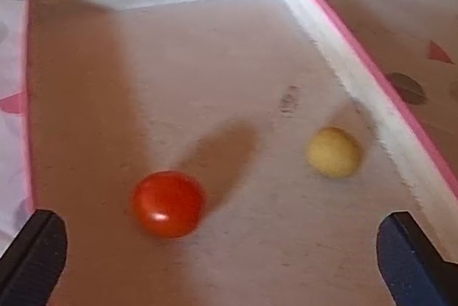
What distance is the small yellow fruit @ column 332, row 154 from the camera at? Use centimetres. Approximately 21.1 cm.
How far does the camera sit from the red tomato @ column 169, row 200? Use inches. Approximately 7.1 in.
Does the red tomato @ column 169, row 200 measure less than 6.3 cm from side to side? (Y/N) Y.
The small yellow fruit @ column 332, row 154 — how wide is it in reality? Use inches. Approximately 1.1 in.
